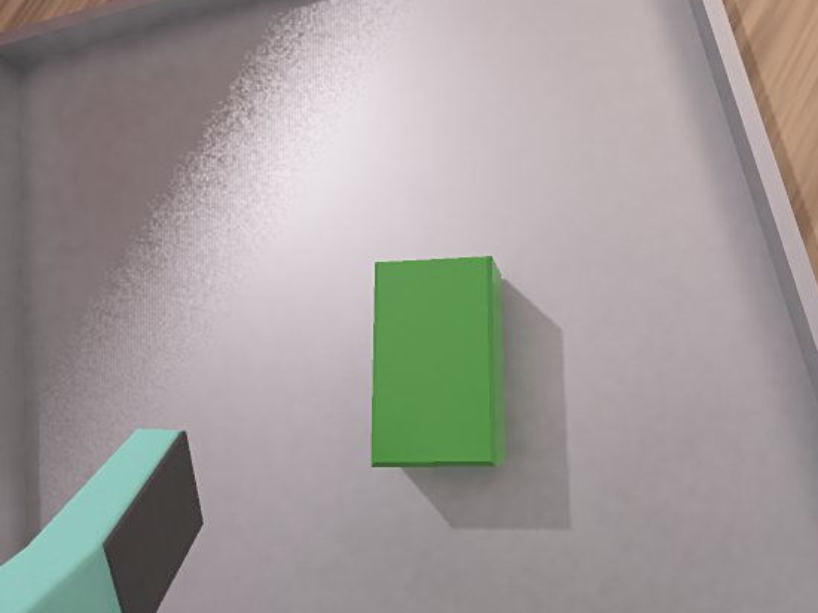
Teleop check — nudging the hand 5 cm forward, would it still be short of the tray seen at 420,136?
Yes.
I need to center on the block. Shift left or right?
Left.
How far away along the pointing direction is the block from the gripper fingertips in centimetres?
4.6 cm.
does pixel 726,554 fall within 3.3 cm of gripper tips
No.
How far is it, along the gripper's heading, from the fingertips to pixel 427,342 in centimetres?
4.9 cm.
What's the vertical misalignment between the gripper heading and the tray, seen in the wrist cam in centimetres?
3.4 cm up.
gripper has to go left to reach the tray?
Yes.
